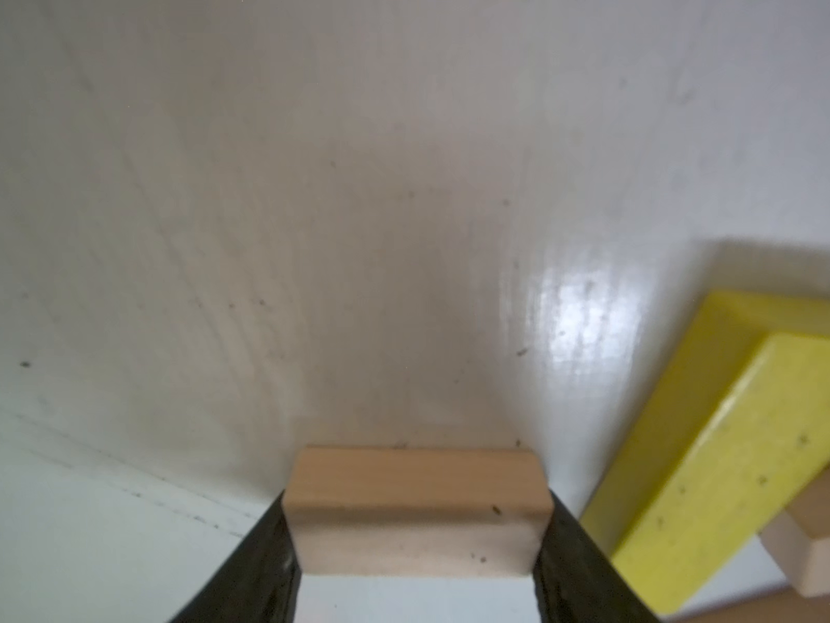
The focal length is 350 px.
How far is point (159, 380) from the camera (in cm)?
7.6
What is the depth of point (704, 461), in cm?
6.7
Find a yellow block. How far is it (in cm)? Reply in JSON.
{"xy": [784, 370], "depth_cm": 5.7}
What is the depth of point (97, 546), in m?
0.109
